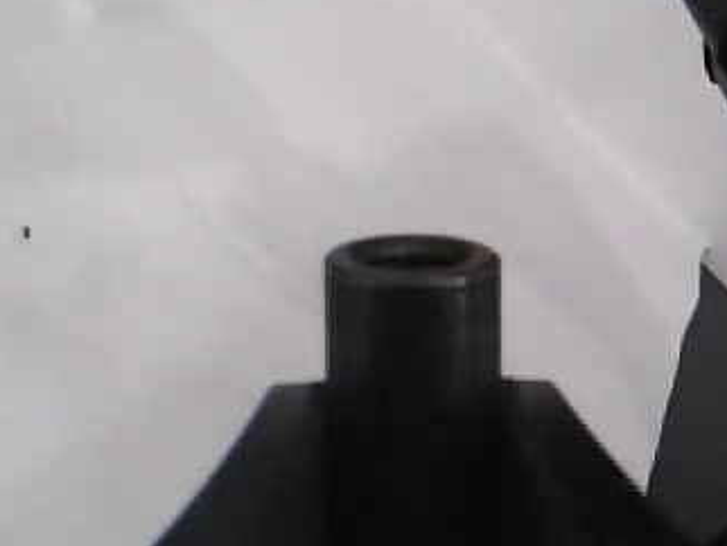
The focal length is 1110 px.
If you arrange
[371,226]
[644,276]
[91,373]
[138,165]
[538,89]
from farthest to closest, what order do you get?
[538,89], [644,276], [371,226], [138,165], [91,373]

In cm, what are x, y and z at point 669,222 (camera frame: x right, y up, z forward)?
(20.2, 3.4, 73.3)

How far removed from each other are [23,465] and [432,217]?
0.885ft

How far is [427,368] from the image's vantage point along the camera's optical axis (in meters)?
0.105

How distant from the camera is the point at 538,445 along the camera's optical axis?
0.100 m

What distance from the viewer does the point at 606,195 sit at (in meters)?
0.692

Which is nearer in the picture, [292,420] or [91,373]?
[292,420]

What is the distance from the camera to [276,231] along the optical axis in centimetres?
42.5

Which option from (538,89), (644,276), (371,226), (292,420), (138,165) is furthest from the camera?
(538,89)

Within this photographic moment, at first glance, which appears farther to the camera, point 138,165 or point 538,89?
point 538,89

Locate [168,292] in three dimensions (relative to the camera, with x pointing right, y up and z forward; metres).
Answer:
(-0.062, -0.006, 0.361)

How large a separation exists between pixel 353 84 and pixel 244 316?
0.212 metres

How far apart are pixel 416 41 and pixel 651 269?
19.4 centimetres

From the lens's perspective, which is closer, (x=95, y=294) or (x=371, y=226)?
(x=95, y=294)

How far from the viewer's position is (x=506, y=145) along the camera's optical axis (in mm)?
641

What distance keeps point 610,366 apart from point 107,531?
11.99 inches

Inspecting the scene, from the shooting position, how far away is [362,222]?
1.551 ft

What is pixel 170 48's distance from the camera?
46.5cm

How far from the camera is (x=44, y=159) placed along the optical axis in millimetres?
366

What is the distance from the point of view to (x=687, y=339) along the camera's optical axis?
624 millimetres

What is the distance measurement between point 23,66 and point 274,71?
0.477ft

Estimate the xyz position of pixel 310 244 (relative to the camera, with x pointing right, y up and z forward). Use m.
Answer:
(-0.021, 0.011, 0.436)
